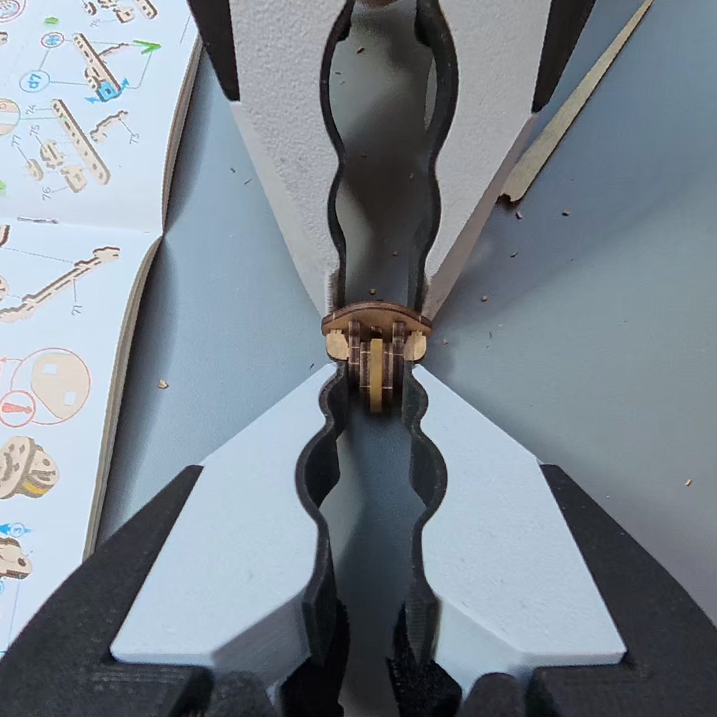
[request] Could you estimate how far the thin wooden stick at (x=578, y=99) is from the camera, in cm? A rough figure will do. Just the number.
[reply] 19
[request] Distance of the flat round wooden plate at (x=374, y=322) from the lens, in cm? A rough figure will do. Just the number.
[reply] 14
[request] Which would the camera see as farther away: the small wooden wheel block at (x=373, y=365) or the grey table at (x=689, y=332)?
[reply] grey table
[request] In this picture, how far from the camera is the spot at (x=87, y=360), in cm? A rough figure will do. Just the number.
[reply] 15
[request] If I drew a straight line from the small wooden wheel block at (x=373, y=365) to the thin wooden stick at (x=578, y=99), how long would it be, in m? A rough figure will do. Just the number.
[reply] 0.13
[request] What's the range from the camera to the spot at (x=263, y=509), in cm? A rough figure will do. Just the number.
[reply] 8
